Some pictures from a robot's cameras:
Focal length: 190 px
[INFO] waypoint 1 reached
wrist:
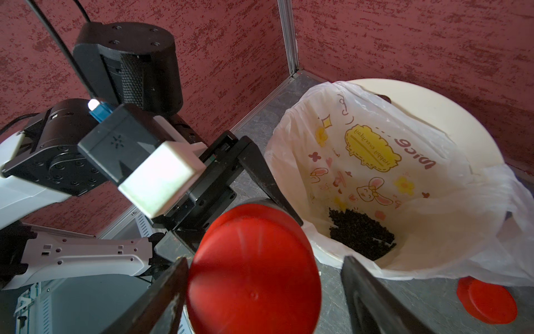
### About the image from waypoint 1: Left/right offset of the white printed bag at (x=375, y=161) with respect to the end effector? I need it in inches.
8 inches right

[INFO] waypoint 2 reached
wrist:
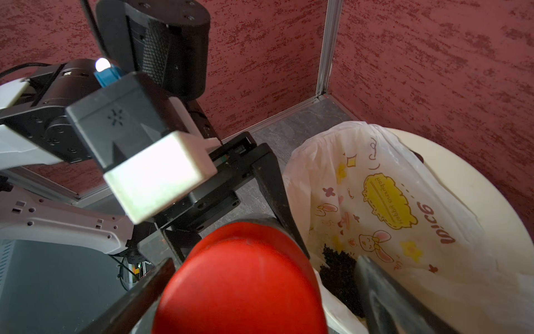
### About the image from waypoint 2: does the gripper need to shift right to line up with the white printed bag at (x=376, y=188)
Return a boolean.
true

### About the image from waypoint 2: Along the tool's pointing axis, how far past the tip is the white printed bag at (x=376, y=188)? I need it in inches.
8 inches

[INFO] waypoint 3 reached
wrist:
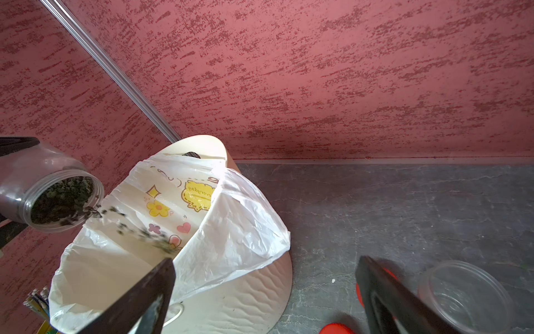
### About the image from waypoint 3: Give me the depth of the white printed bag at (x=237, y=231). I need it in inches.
8 inches

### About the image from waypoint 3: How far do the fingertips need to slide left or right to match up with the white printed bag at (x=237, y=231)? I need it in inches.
1 inch left

